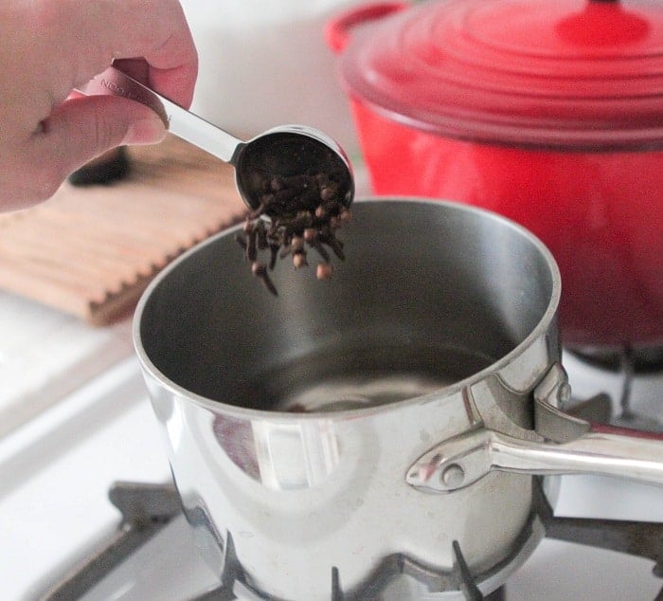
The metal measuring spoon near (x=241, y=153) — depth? roughly 18.3 in
